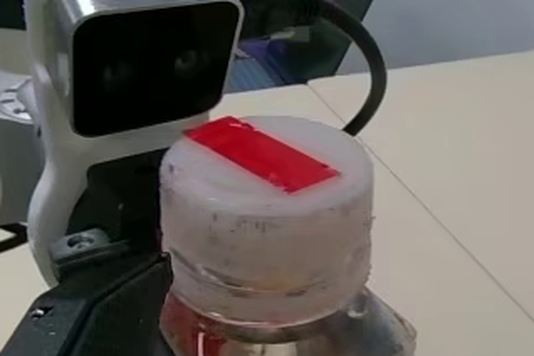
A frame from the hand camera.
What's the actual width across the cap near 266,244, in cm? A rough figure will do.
About 4 cm across.
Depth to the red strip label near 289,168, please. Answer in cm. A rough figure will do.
Looks like 13 cm.
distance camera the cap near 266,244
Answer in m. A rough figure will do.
The camera is 0.12 m from the cap near 266,244.
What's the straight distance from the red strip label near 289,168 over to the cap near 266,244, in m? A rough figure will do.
About 0.02 m apart.
